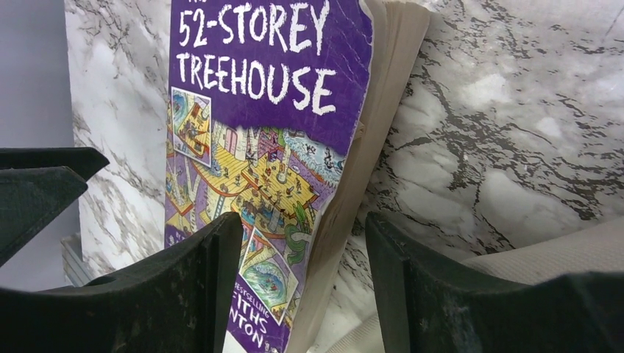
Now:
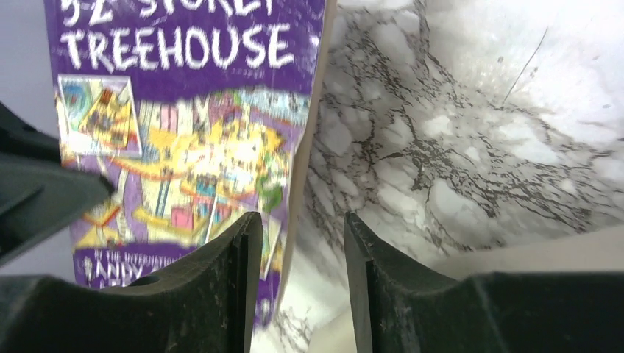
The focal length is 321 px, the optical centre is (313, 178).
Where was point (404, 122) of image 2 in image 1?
[429, 92]
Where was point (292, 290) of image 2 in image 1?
hidden
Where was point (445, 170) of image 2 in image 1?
[503, 156]
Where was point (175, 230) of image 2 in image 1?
hidden
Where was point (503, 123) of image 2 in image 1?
[604, 74]
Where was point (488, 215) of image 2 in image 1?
[581, 216]
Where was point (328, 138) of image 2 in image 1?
hidden
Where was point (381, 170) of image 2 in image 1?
[400, 165]
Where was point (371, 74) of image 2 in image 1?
hidden
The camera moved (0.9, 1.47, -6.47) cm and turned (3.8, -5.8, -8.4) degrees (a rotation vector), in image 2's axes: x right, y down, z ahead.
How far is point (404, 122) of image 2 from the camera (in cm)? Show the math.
Same point in image 1: (429, 92)
Lens distortion: small
Corrected for the turn = (429, 92) rotated by (-3.8, 5.8, 8.4) degrees = (476, 132)
Shift in x = 476 − 404 = 72 px
Pixels from centre = 476 − 313 = 163 px
Depth = (focal length × move right − pixels from centre × move ahead) ÷ shift = (321 × 0.9 − 163 × (-6.47)) ÷ 72 = (288.9 − (-1054.61)) ÷ 72 = 1343.51 ÷ 72 = 18.7 cm
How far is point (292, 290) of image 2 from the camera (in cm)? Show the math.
Same point in image 1: hidden, so can't triangulate
Depth ≈ 26.9 cm
